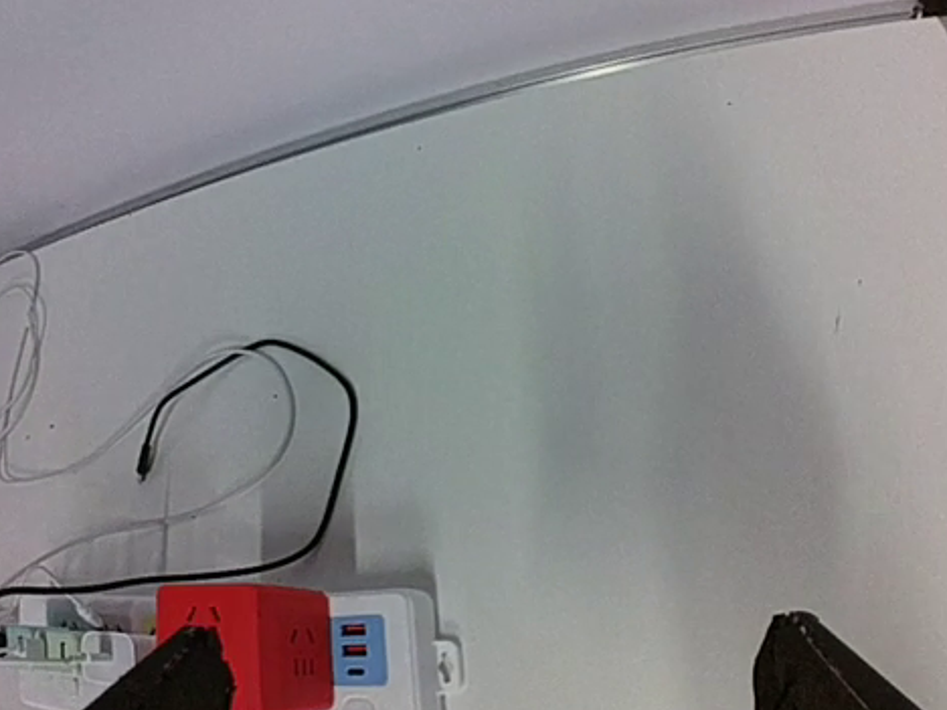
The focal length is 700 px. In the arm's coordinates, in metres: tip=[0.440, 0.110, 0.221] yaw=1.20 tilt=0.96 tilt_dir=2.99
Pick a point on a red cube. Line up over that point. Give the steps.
Red cube: at (239, 650)
Going straight down, the gripper lands at: (650, 643)
Gap right in the image ≈ -0.154 m
Gap up in the image ≈ -0.003 m
Image right, in the arm's axes = (cos(yaw), sin(yaw)) = (cos(1.20), sin(1.20)) = (0.362, 0.932)
Image up, in the arm's axes = (-sin(yaw), cos(yaw)) = (-0.932, 0.362)
Move = gap right · image right + gap up · image up = -0.154 · (0.362, 0.932) + (-0.003) · (-0.932, 0.362) = (-0.053, -0.145) m
Goal = tip + move = (0.440, 0.110) + (-0.053, -0.145) = (0.387, -0.035) m
Length of the move = √((-0.053)² + (-0.145)²) = 0.154 m
Lined up before the move (within 0.02 m)? 0.154 ≥ 0.02, so no
